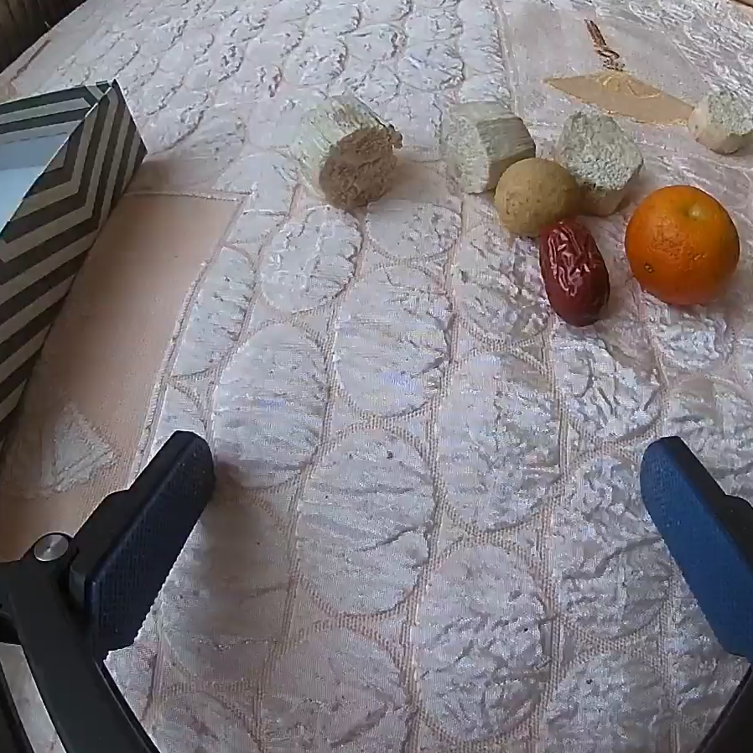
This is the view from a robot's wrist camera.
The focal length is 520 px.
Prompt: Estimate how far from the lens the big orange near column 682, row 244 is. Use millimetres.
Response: approximately 123 mm

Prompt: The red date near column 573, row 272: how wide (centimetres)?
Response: approximately 1.7 cm

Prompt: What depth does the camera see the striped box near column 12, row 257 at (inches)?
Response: approximately 4.5 in

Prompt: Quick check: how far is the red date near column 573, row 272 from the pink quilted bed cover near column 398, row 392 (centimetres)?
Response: approximately 5.3 cm

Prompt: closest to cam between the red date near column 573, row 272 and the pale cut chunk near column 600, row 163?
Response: the red date

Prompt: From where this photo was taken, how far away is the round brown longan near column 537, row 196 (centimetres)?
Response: approximately 13.9 cm

